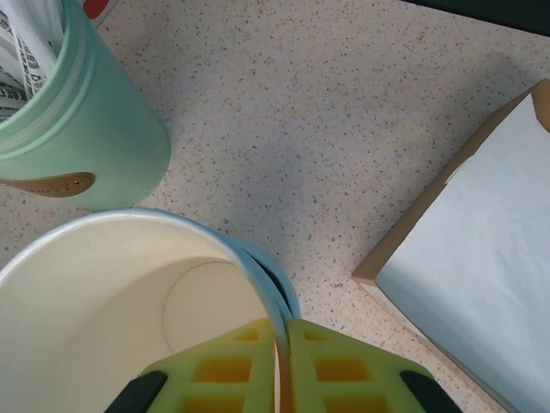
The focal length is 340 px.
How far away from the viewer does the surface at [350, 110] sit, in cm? Seen from the camera, the surface at [350, 110] lies at a depth of 30.7cm.
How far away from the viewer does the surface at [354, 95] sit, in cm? Seen from the camera, the surface at [354, 95] lies at a depth of 31.0cm.
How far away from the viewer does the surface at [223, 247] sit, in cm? Seen from the camera, the surface at [223, 247] lies at a depth of 8.3cm.
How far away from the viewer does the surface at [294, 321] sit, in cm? Seen from the camera, the surface at [294, 321] lies at a depth of 8.6cm.
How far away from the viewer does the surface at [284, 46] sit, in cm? Seen from the camera, the surface at [284, 46] lies at a depth of 31.5cm.
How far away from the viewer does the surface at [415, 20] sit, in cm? Seen from the camera, the surface at [415, 20] lies at a depth of 32.6cm.
